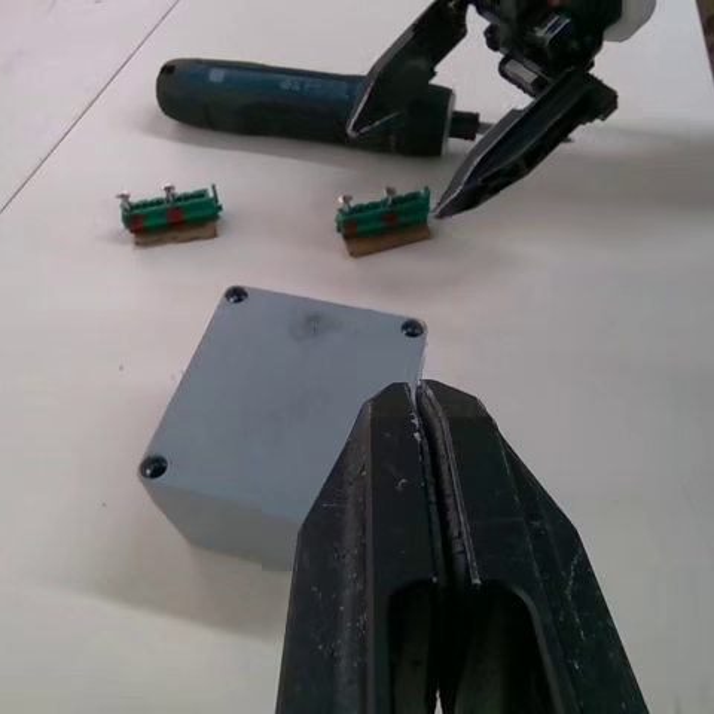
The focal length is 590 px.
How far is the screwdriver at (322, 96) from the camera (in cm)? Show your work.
Real size ≈ 3.4 cm
Edge pixels: (317, 139), (325, 73)
Size in the image = √((325 − 317)² + (139 − 73)²) = 66 px
Depth = focal length × real size ÷ size in the image = 590 × 3.4 ÷ 66 = 30.4 cm
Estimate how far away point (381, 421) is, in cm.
7.8
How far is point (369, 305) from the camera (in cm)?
27.7
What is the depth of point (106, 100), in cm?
38.1
